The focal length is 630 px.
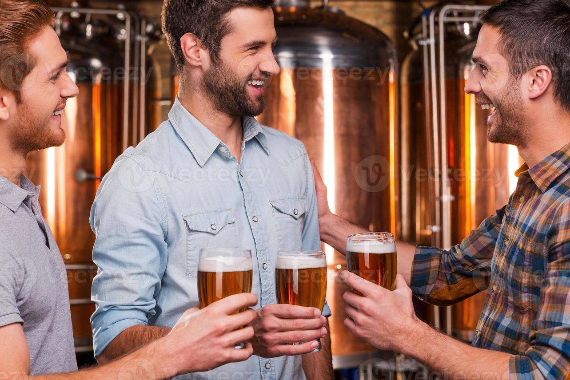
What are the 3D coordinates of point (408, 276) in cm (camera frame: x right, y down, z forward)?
(40, 28, 205)

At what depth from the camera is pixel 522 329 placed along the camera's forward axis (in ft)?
5.12

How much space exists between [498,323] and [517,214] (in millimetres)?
290

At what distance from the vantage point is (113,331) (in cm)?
155

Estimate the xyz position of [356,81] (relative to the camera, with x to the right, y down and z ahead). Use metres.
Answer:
(0.43, -0.65, 3.81)

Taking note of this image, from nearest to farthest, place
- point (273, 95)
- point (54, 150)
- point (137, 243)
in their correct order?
point (137, 243) → point (273, 95) → point (54, 150)

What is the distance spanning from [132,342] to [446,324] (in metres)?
3.53

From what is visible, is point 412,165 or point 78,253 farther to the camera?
point 412,165

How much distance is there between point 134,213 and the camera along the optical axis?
5.27ft

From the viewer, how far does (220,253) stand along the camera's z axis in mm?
1273

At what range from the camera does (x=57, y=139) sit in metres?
1.53

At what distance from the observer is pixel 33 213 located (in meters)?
1.44

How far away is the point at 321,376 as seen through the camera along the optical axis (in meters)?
1.92

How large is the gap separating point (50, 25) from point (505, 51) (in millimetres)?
1191

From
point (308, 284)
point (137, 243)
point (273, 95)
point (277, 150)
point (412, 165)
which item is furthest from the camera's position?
point (412, 165)

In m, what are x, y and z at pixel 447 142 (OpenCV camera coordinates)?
(1.17, -0.34, 4.55)

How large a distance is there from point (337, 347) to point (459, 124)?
181cm

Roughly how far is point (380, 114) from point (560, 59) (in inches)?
88.7

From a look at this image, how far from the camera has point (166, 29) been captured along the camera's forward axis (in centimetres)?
200

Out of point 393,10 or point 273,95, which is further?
point 393,10

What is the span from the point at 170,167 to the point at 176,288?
0.33 meters

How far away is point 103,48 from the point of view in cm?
444

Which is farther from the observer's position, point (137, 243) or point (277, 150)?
point (277, 150)
